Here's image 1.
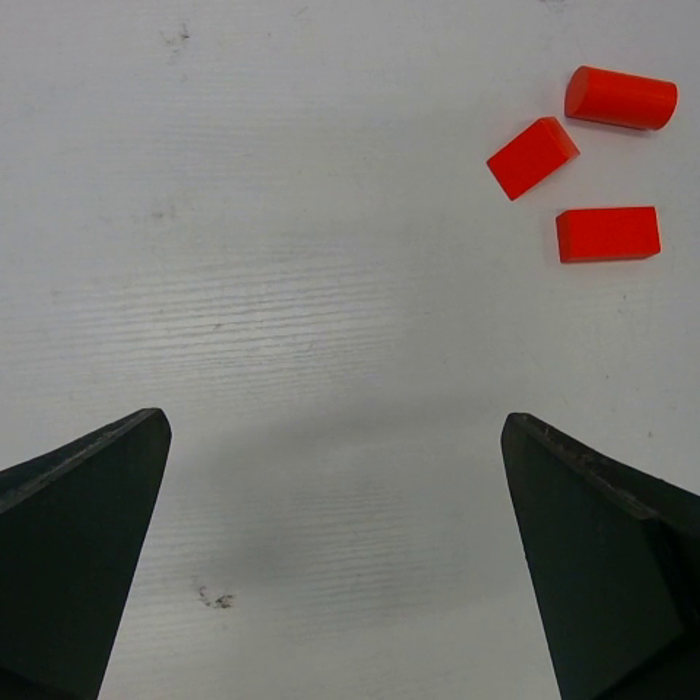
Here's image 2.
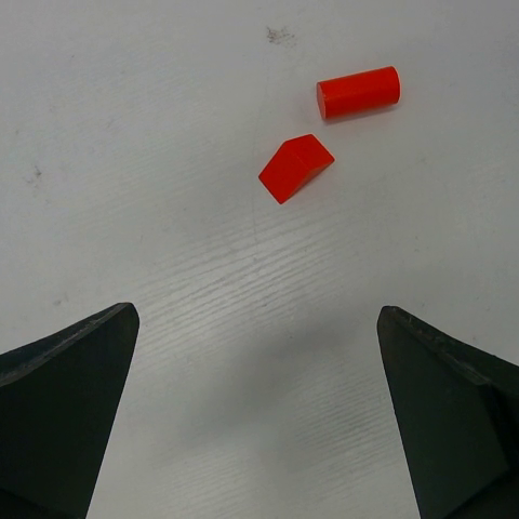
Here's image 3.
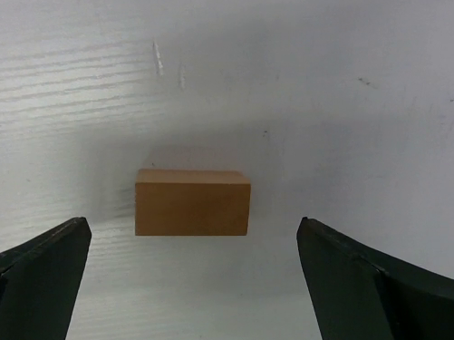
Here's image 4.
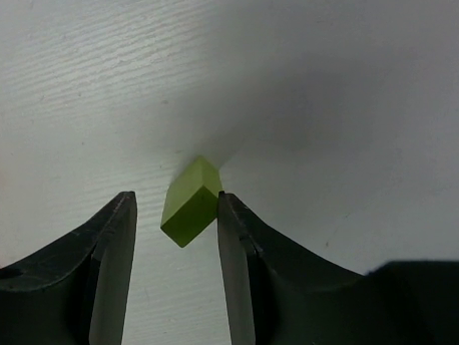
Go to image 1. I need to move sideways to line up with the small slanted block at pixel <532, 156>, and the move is nine centimetres to the right.
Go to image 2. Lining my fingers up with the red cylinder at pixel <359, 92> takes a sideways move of six centimetres to the right.
